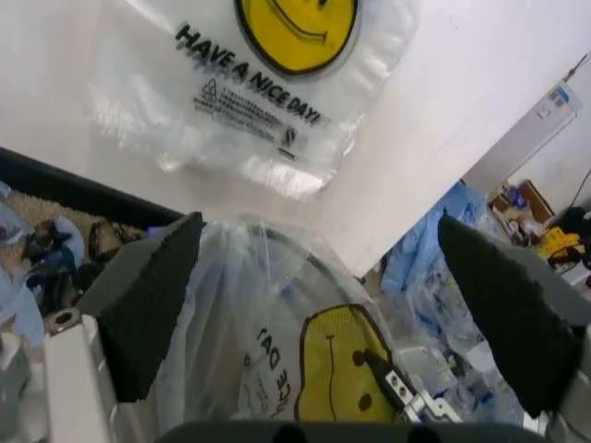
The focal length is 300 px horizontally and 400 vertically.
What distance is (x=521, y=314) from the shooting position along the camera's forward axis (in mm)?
88

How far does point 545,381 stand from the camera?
0.265 feet

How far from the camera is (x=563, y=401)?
77mm

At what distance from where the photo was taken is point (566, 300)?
0.266ft

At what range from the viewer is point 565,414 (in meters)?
0.07

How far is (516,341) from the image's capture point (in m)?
0.09

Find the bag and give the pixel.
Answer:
(277,351)

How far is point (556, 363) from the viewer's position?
78 millimetres

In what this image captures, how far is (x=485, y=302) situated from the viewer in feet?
0.34
